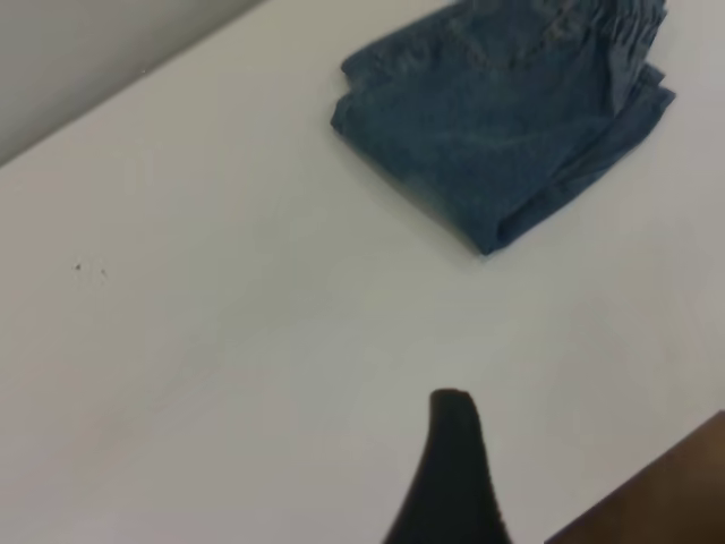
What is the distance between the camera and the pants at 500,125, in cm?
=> 59.7 cm
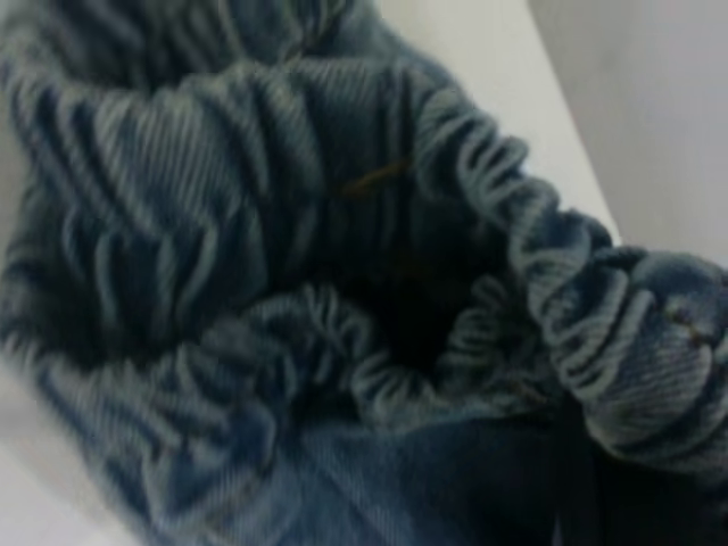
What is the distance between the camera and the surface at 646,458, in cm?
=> 9.8 cm
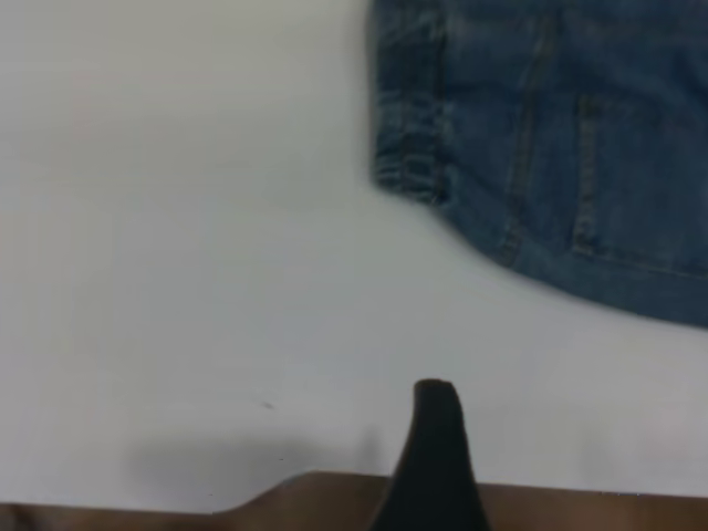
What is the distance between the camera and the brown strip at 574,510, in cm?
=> 38.8 cm
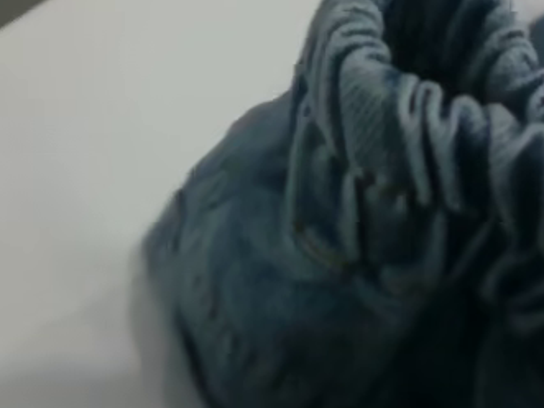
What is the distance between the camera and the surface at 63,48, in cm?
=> 39.9 cm
